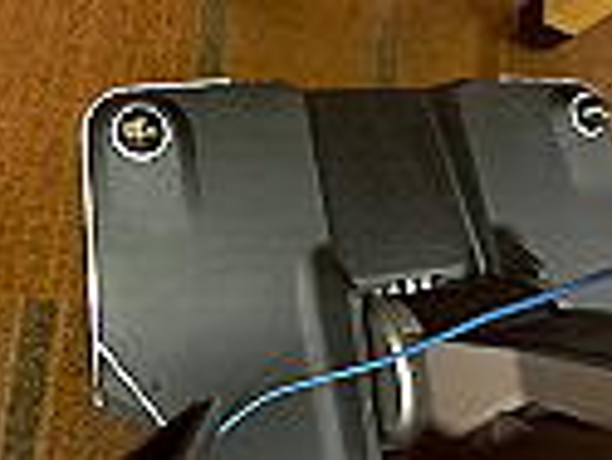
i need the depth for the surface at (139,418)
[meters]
0.381 m.
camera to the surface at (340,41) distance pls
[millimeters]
819 mm.
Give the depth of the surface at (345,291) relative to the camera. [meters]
0.410 m.
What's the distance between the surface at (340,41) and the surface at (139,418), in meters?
0.705 m.
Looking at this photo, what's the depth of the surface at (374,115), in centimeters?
52.8 cm.
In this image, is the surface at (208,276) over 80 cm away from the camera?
No.
